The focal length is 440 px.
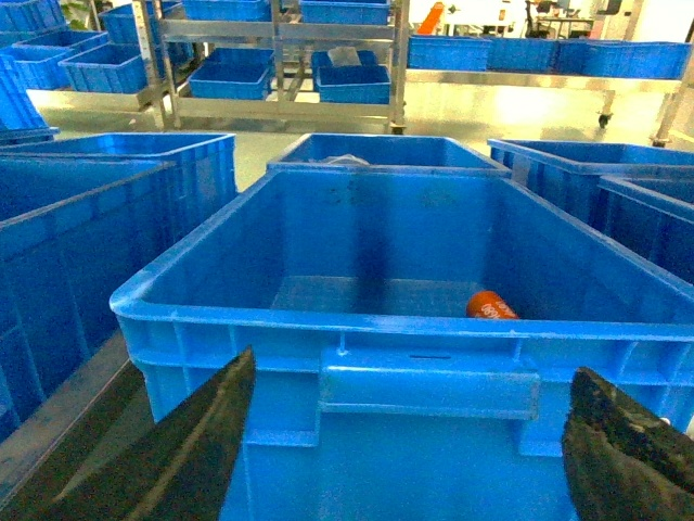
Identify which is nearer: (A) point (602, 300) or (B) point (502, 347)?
(B) point (502, 347)

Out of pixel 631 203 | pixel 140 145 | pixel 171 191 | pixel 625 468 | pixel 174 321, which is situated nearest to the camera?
pixel 625 468

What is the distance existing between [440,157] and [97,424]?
0.884 meters

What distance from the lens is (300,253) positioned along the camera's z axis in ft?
2.011

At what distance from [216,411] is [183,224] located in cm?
71.4

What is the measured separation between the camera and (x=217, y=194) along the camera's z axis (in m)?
0.911

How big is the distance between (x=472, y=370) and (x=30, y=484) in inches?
11.82

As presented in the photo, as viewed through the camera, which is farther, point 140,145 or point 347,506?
point 140,145

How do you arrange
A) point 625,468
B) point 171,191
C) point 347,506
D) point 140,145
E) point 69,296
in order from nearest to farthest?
1. point 625,468
2. point 347,506
3. point 69,296
4. point 171,191
5. point 140,145

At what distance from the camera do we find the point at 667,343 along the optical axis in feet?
0.680

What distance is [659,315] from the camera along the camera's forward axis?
10.01 inches

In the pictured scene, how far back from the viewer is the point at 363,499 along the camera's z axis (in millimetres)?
246

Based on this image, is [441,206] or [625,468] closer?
[625,468]

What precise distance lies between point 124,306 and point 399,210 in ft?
1.446

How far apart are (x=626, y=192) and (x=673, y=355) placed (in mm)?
407

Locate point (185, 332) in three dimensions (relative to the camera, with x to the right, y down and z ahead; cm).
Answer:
(-8.1, 2.9, 20.9)

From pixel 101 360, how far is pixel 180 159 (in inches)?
16.89

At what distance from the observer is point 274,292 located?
0.572 meters

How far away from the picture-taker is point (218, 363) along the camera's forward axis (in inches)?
8.42

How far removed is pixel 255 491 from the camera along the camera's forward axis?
9.73 inches

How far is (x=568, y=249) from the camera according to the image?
0.376 m

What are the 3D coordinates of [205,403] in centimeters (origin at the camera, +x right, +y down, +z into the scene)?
(-2.8, 2.5, 8.1)

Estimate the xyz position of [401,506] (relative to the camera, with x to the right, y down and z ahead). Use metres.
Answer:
(0.027, 0.134, 0.247)
